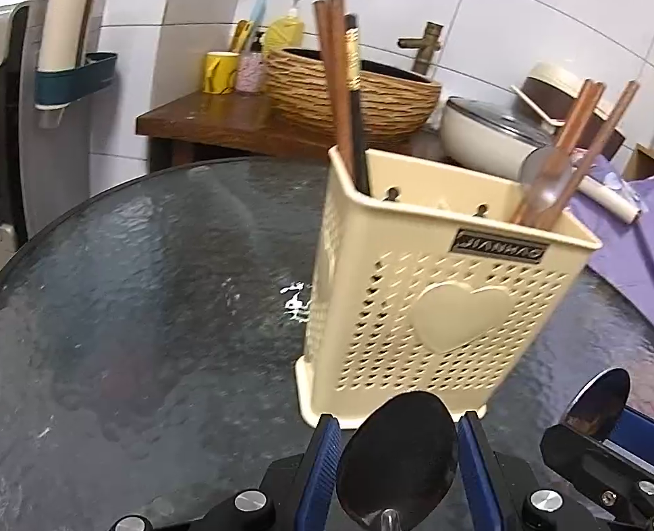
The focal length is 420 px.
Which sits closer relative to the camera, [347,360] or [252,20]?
[347,360]

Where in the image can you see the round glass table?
(131, 321)

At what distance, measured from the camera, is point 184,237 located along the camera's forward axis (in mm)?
408

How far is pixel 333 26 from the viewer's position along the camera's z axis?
0.592ft

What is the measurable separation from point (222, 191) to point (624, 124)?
122.0 centimetres

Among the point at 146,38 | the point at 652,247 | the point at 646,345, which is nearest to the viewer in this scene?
the point at 646,345

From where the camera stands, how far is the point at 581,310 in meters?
0.446

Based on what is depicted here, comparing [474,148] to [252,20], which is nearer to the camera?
[474,148]

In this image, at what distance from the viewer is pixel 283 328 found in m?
0.324

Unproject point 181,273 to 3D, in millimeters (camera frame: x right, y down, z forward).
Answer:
(-132, 5, 359)

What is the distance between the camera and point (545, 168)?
227 mm

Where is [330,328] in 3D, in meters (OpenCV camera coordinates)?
(0.001, 0.032, 0.206)

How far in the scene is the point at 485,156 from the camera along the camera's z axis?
73.6 centimetres

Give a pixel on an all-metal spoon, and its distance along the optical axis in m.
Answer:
(397, 463), 0.109 m

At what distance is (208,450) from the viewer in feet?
0.728

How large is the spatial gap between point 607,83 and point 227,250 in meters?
1.211

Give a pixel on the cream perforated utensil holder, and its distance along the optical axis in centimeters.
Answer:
(436,301), 19.5 centimeters

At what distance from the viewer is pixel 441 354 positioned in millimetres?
222

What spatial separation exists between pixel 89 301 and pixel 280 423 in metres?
0.193

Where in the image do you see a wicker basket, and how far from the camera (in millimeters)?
[395, 101], 738 millimeters

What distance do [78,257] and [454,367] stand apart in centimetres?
34.6
